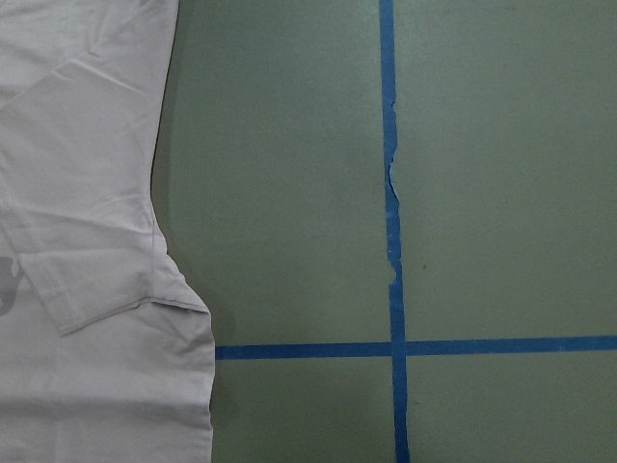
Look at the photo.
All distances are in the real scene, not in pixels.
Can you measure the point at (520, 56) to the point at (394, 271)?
18.2 cm

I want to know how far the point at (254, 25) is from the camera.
33.6 cm

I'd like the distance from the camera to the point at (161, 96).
33.6 cm

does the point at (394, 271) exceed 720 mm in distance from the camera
No

